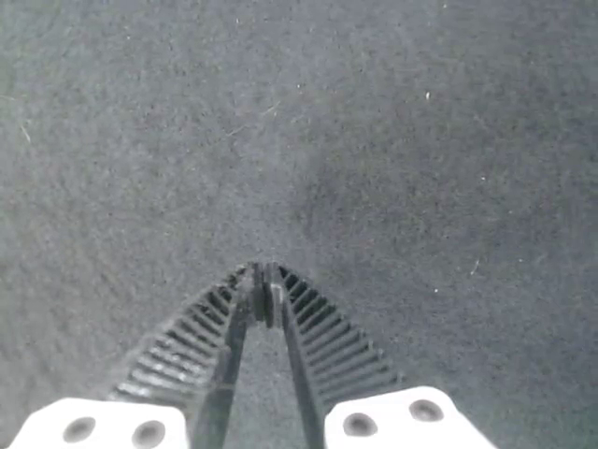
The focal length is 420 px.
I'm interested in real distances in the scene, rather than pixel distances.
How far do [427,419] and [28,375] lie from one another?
0.161m

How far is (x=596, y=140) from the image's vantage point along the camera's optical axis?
0.126 m

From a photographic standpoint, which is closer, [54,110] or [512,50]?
[512,50]

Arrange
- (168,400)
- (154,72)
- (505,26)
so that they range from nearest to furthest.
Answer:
1. (168,400)
2. (505,26)
3. (154,72)

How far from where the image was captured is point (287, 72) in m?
0.140

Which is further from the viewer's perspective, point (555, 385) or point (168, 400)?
point (555, 385)

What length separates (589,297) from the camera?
0.430ft

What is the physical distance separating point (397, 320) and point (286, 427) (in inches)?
2.20

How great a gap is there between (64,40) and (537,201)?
0.169 meters

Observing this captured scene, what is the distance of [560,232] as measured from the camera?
130 mm

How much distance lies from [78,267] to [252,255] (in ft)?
0.225

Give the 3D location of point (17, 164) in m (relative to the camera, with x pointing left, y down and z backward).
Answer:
(0.104, -0.020, -0.161)

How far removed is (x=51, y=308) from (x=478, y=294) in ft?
0.511

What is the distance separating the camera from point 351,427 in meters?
0.077

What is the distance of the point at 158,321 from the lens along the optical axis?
15.7cm

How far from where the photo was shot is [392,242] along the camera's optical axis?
0.139m

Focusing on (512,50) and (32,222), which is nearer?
(512,50)

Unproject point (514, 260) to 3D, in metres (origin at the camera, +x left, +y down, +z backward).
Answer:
(-0.069, 0.013, -0.133)

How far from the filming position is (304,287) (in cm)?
11.9

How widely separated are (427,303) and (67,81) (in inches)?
5.82

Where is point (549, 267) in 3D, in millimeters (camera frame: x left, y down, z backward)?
(-79, 15, -132)

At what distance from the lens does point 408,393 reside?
81mm

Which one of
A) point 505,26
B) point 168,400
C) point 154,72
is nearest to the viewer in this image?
point 168,400
